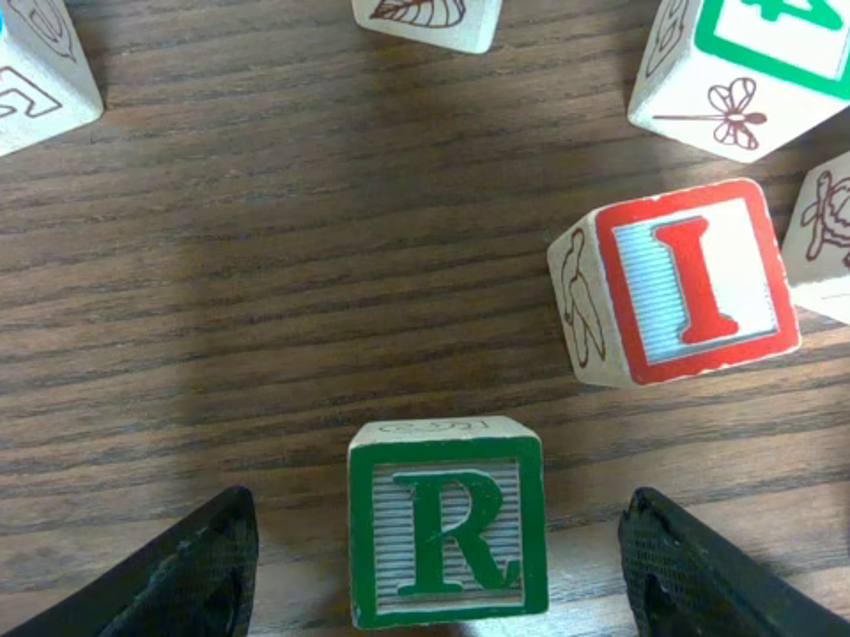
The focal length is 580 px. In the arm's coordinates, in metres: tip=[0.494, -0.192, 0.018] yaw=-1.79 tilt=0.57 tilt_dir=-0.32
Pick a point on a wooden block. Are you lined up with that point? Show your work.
Wooden block: at (755, 62)
Going straight down, the gripper lands at: (428, 522)
Offset right in the image ≈ 0.054 m
Offset up in the image ≈ 0.076 m
Image right, in the arm's axes = (cos(yaw), sin(yaw)) = (cos(-1.79), sin(-1.79)) = (-0.217, -0.976)
Image up, in the arm's axes = (-sin(yaw), cos(yaw)) = (0.976, -0.217)
Move = offset right * image right + offset up * image up = 0.054 * (-0.217, -0.976) + 0.076 * (0.976, -0.217) = (0.062, -0.069) m
Goal = tip + move = (0.494, -0.192) + (0.062, -0.069) = (0.556, -0.261) m
Length of the move = sqrt(0.062^2 + (-0.069)^2) = 0.093 m
Lined up (within 0.02 m)? 0.093 >= 0.02, so no
